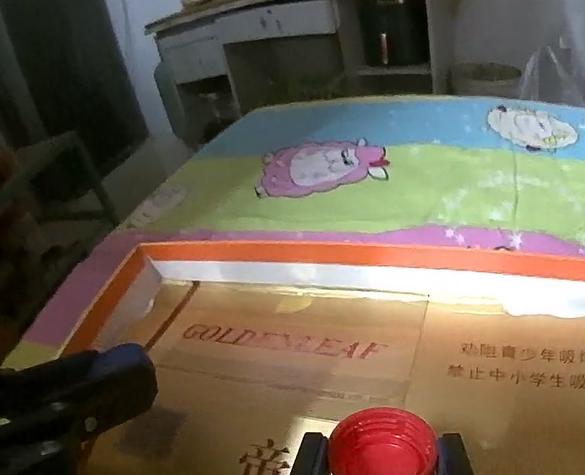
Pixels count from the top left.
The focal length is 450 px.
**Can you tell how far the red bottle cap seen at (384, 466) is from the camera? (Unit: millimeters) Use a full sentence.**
The estimated depth of the red bottle cap seen at (384, 466) from the camera is 106 millimeters.

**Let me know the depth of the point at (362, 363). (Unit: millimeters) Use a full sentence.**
The point at (362, 363) appears at a camera distance of 198 millimeters.

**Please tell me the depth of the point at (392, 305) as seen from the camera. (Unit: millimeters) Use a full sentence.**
In this image, the depth of the point at (392, 305) is roughly 224 millimeters.

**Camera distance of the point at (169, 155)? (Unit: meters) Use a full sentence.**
The distance between the lens and the point at (169, 155) is 2.497 meters.

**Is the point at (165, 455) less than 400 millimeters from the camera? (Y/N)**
Y

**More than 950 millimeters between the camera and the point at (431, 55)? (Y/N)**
Y

